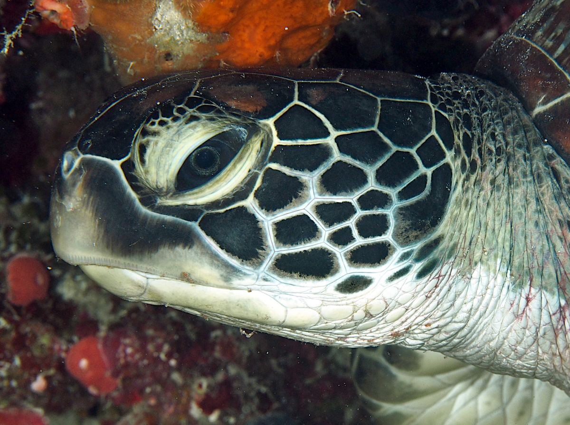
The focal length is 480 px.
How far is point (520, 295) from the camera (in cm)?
16.0
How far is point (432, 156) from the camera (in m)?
0.15
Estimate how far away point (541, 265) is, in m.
0.16
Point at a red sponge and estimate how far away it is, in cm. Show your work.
Location: (90, 366)
Edge pixels: (77, 342), (106, 393)
Size in pixels = sqrt((106 - 77)^2 + (393 - 342)^2) = 59 px
True size: about 2.3 cm
Depth = focal length * true size / size in pixels = 480 * 2.3 / 59 = 18.7 cm
